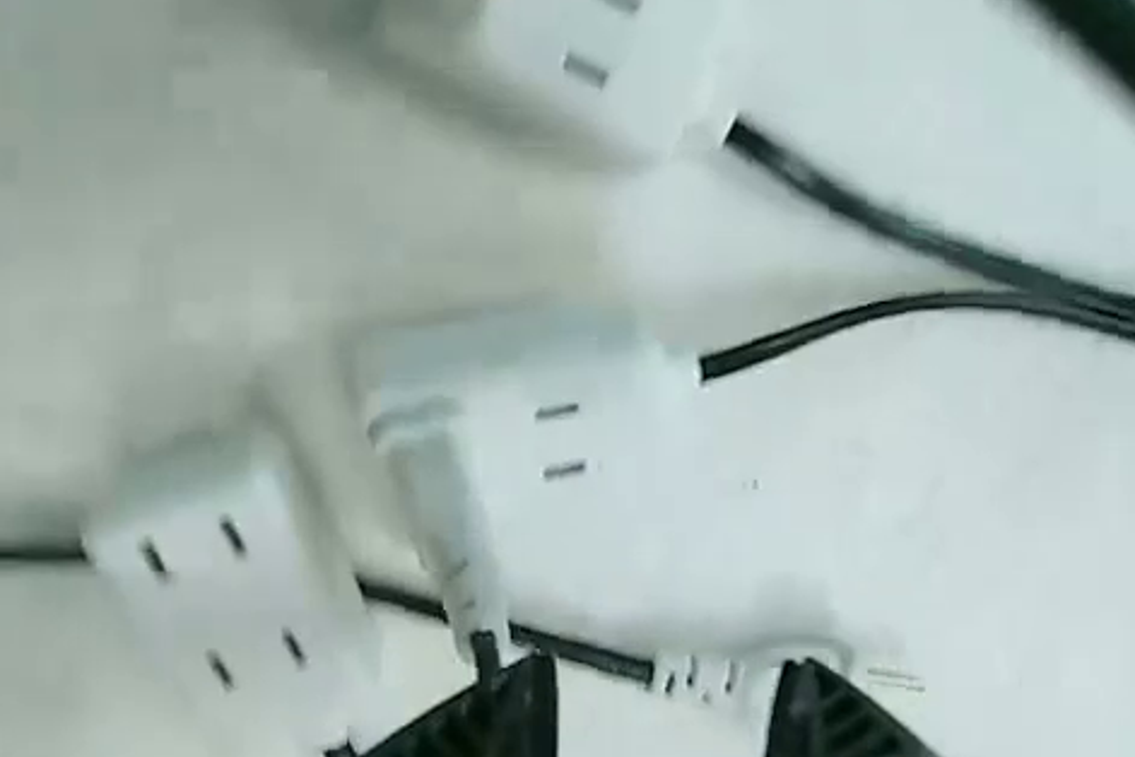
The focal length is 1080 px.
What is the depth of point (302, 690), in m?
0.19
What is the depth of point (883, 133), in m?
0.19
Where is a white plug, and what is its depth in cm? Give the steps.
Location: (594, 49)
Edges: (403, 59), (721, 59)
Size in the image = 721 − 403 = 318 px
Physical size ≈ 4.9 cm
Depth = focal length × physical size / size in the image = 1080 × 4.9 / 318 = 16.6 cm
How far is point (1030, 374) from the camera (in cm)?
21.1
